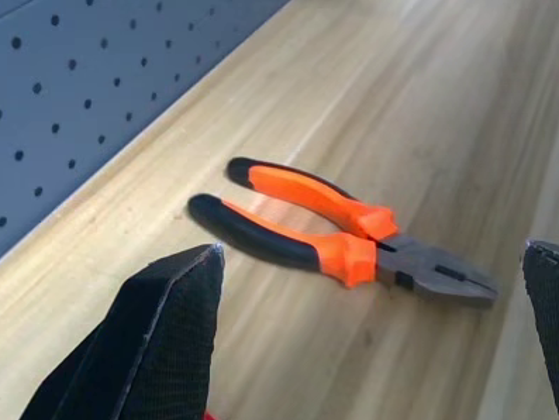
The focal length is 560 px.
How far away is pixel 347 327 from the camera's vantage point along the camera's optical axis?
245mm

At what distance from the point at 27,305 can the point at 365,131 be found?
211 mm

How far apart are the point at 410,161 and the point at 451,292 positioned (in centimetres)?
10.8

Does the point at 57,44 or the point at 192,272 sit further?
the point at 57,44

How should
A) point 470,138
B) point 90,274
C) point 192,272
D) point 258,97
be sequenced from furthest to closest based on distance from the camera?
point 258,97, point 470,138, point 90,274, point 192,272

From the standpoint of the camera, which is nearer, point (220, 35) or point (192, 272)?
point (192, 272)

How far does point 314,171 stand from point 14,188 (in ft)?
0.534

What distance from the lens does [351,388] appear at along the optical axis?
22.3 centimetres

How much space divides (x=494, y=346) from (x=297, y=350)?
0.278ft

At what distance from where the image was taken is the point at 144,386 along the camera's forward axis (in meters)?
0.067

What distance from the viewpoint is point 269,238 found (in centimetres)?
26.5

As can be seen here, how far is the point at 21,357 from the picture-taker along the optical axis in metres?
0.249

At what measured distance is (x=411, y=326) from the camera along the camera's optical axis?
0.241 metres

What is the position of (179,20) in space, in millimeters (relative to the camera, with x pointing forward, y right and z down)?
(382, -68, -129)

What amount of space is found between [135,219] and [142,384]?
250 millimetres

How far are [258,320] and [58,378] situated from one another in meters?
0.188

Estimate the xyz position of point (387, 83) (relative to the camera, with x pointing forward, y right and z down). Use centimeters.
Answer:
(38.0, 7.5, -8.7)

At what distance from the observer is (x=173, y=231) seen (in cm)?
29.7

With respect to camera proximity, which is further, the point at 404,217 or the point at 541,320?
the point at 404,217

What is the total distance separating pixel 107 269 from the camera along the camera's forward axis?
0.926ft

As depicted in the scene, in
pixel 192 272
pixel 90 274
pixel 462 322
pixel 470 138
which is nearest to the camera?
pixel 192 272

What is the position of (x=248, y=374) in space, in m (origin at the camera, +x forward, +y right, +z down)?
(0.233, -0.013, 0.069)

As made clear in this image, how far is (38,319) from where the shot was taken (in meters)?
0.264
